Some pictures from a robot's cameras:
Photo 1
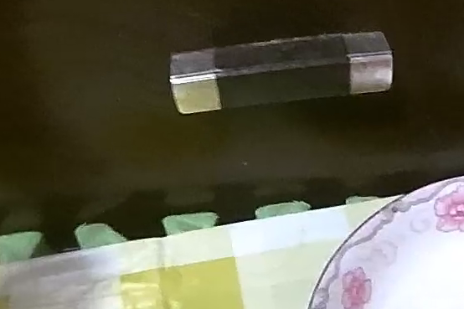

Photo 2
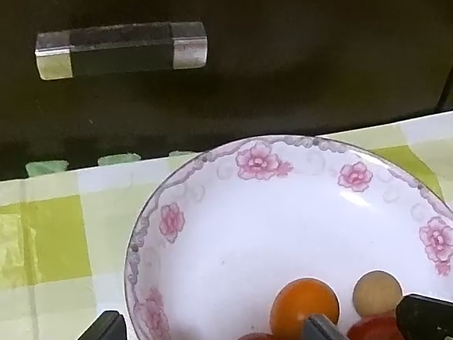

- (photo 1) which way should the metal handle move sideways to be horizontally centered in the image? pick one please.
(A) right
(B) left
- B
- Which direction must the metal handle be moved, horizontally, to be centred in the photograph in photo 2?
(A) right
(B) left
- A
